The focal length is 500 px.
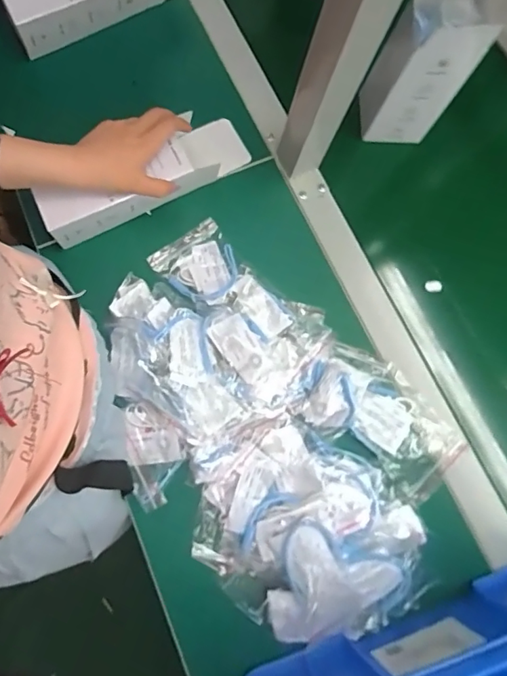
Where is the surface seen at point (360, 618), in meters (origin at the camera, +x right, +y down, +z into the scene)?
(0.095, 0.257, 0.528)

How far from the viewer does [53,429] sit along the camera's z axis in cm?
33.7

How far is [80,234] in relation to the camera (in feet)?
1.684

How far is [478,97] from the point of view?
2.153 feet

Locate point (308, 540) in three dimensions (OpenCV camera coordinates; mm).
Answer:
(46, 178, 494)

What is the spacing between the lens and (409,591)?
51.9 centimetres

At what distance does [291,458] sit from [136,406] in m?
0.163

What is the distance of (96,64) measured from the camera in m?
0.574

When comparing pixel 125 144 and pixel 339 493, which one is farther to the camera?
pixel 339 493

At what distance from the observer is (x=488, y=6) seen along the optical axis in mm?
437

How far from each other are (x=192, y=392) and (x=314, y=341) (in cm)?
13.9

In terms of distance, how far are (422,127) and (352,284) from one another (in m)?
0.200

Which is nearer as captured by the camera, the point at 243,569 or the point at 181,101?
the point at 243,569

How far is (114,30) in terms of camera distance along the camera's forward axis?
579 millimetres

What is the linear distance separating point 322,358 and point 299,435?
8.0 centimetres

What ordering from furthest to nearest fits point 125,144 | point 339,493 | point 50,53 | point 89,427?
point 50,53 → point 339,493 → point 125,144 → point 89,427

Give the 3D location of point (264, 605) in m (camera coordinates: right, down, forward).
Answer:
(0.006, 0.239, 0.504)

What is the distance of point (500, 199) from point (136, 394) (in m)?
0.559

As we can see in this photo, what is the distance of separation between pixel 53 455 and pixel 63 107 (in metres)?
0.454

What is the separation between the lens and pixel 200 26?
1.954 feet

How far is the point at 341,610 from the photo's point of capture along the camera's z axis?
1.572 ft

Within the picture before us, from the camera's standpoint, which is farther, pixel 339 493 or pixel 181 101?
pixel 181 101

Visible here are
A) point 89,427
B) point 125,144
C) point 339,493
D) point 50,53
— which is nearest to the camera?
point 89,427
